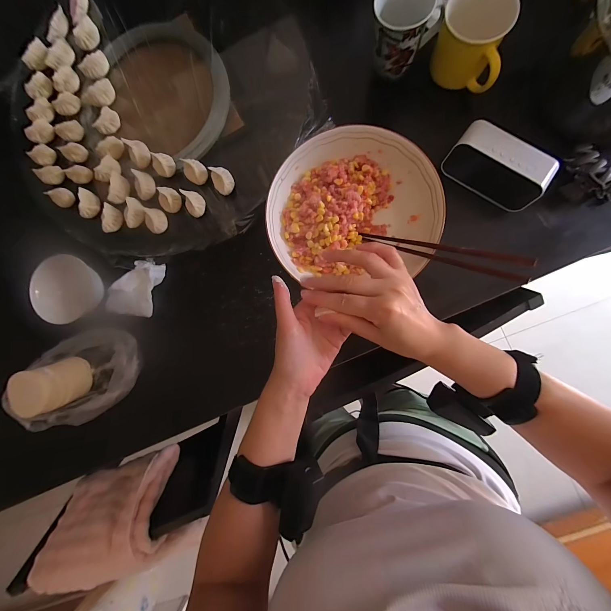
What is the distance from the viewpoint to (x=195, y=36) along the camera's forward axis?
508 mm

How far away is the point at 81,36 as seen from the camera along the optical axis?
518mm

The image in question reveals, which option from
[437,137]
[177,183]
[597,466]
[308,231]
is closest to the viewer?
[597,466]

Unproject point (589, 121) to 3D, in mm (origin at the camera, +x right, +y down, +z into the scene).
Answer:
(461, -299, 432)

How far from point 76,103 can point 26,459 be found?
1.160m

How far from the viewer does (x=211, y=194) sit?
1.587 feet

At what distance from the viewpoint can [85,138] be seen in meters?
0.529

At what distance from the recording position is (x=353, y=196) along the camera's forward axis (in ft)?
1.377

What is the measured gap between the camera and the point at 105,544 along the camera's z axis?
0.476 metres

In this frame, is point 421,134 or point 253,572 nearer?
point 253,572

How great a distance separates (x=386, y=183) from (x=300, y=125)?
0.184m

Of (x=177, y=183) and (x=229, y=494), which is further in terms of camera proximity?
(x=177, y=183)

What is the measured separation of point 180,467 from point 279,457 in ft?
1.543

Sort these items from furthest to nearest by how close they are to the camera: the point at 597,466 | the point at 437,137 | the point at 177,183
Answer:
1. the point at 437,137
2. the point at 177,183
3. the point at 597,466

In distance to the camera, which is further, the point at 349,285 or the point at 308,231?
the point at 308,231

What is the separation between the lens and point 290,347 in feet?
0.841

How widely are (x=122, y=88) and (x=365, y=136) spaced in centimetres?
50.2

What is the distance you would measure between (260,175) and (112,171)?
270 mm

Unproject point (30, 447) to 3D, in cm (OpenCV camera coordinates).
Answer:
(-98.7, 51.0, 95.8)

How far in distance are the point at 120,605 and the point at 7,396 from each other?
1.380 metres

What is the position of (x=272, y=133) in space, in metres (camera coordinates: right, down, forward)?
(-0.060, -0.309, 0.479)

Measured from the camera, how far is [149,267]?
509 mm

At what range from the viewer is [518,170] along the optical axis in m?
0.388
